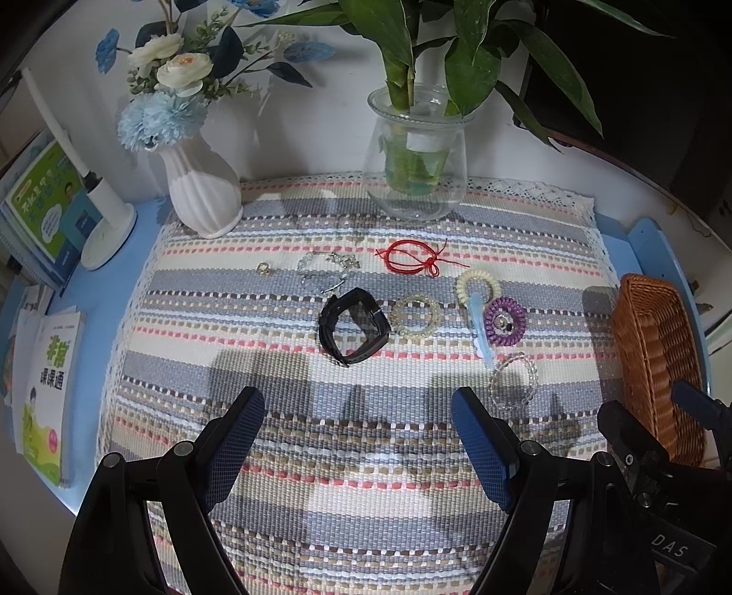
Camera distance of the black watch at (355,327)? 28.6 centimetres
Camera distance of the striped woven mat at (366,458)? 23.0 centimetres
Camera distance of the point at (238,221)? 35.7 centimetres
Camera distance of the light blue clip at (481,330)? 27.0 centimetres
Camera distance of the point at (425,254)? 32.5 centimetres
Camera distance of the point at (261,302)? 30.3 centimetres
